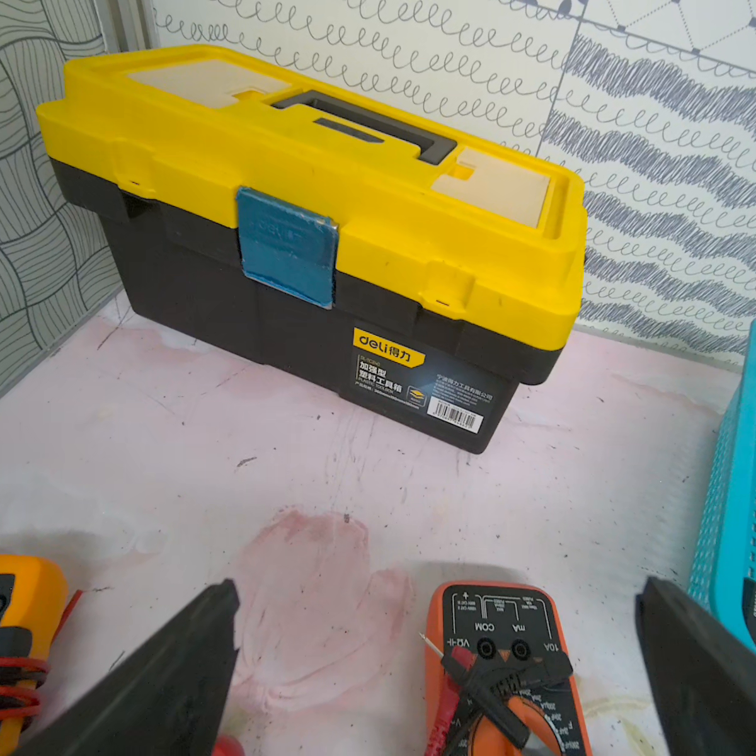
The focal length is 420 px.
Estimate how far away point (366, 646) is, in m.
0.243
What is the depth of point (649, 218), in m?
0.459
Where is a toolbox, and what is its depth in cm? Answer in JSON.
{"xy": [336, 237], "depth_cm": 24.6}
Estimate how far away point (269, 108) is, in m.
0.289
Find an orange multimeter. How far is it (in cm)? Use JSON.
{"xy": [492, 618], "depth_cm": 23.5}
